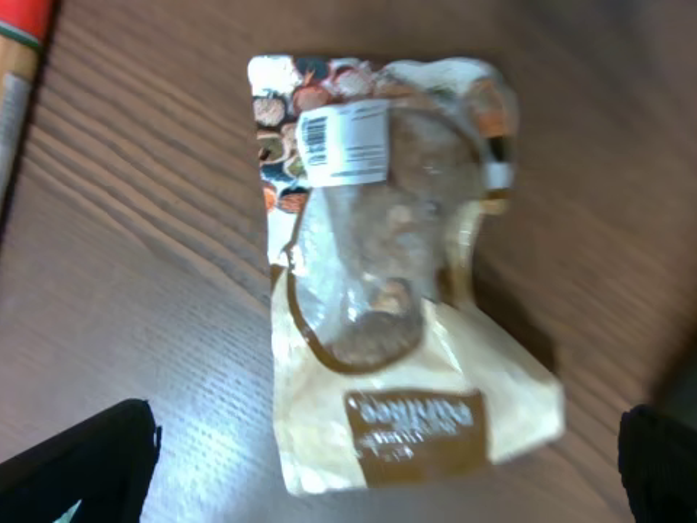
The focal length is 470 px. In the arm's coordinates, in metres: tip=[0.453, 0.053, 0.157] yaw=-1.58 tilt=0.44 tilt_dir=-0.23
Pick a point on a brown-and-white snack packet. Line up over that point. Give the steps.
Brown-and-white snack packet: pixel (417, 398)
Going straight down, the gripper lands at: (357, 319)
Error right in the image ≈ 0.027 m
Error up in the image ≈ -0.034 m
Image right, in the arm's axes = (cos(yaw), sin(yaw)) = (cos(-1.58), sin(-1.58)) = (-0.009, -1.000)
Image up, in the arm's axes = (-sin(yaw), cos(yaw)) = (1.000, -0.009)
Move = error right × image right + error up × image up = 0.027 × (-0.009, -1.000) + (-0.034) × (1.000, -0.009) = (-0.034, -0.027) m
New position = tip + move = (0.453, 0.053) + (-0.034, -0.027) = (0.419, 0.026) m
Length of the move = √((-0.034)² + (-0.027)²) = 0.043 m
Already lined up (within 0.02 m)? 0.043 ≥ 0.02, so no
